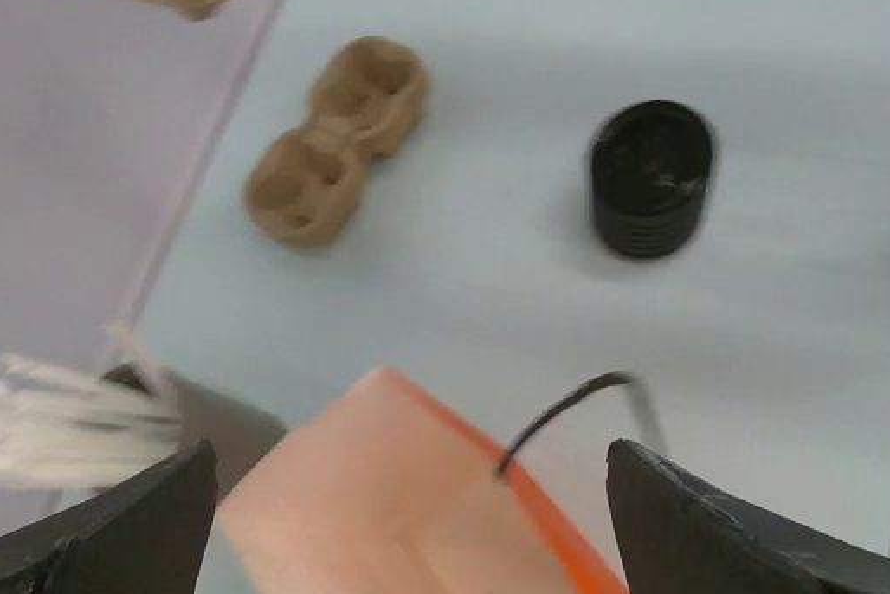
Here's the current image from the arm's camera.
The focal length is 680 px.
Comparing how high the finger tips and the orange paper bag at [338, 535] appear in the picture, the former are higher.
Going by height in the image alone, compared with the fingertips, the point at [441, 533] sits lower.
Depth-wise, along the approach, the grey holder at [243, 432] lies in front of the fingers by 9.4 in.
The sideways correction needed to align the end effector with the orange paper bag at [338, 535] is 1.3 in to the left.
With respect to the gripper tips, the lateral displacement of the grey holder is 5.5 in to the left.
